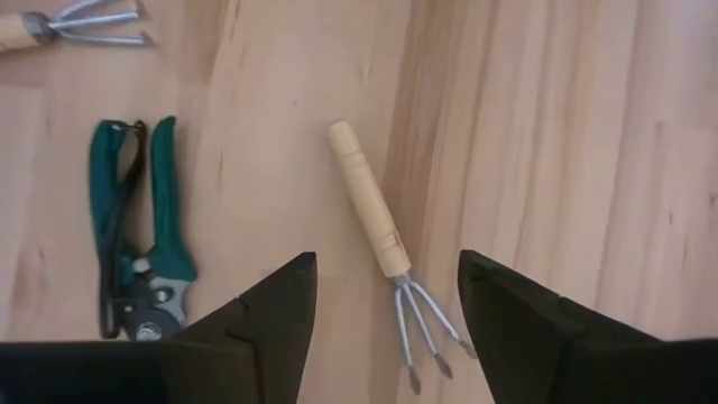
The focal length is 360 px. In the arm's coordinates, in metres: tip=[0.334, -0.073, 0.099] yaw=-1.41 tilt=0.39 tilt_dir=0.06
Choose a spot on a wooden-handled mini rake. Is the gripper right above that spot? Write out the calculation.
Wooden-handled mini rake: at (365, 194)
Going straight down, the gripper lands at: (366, 241)
Error right in the picture: about -0.002 m
Error up in the picture: about 0.027 m
Picture right, in the arm's axes = (cos(yaw), sin(yaw)) = (cos(-1.41), sin(-1.41)) = (0.160, -0.987)
Picture up, in the arm's axes = (-sin(yaw), cos(yaw)) = (0.987, 0.160)
Move = error right * picture right + error up * picture up = -0.002 * (0.160, -0.987) + 0.027 * (0.987, 0.160) = (0.026, 0.006) m
Goal = tip + move = (0.334, -0.073) + (0.026, 0.006) = (0.360, -0.067) m
Length of the move = sqrt(0.026^2 + 0.006^2) = 0.027 m
Lined up (within 0.02 m)? 0.027 >= 0.02, so no
